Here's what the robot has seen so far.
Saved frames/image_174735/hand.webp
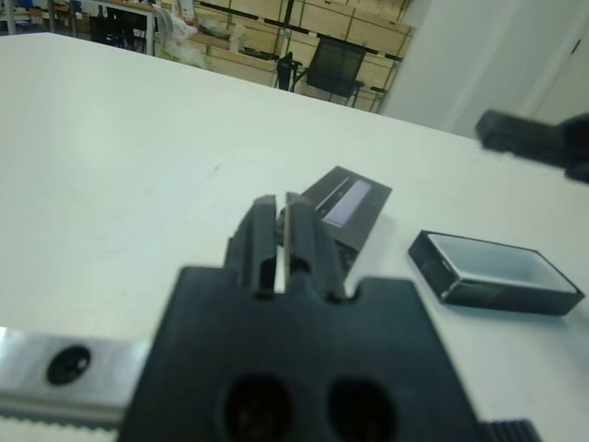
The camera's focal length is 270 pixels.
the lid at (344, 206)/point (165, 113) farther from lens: point (165, 113)
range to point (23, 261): 13 cm
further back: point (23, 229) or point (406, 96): point (406, 96)
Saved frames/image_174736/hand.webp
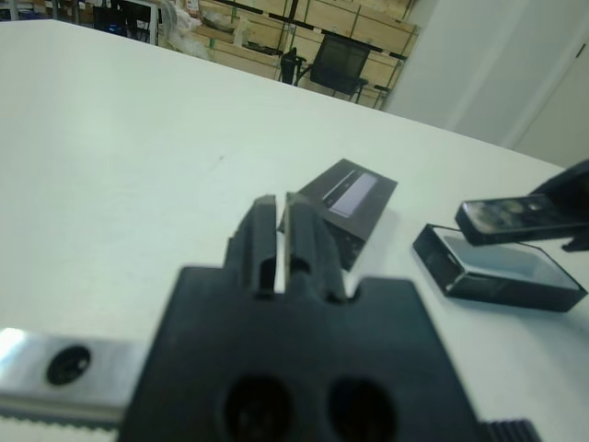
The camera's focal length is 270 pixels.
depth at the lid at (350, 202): 19 cm
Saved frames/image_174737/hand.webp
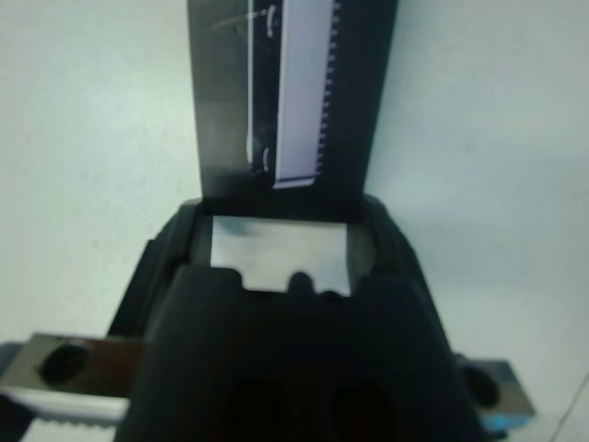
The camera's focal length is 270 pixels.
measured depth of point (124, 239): 13 cm
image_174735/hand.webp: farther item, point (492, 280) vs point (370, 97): point (370, 97)
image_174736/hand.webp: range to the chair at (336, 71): 212 cm
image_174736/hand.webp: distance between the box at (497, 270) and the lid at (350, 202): 10 cm
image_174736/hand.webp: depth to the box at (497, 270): 17 cm
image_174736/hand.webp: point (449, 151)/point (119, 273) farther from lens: point (449, 151)
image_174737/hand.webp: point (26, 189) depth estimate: 12 cm
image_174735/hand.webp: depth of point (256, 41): 229 cm
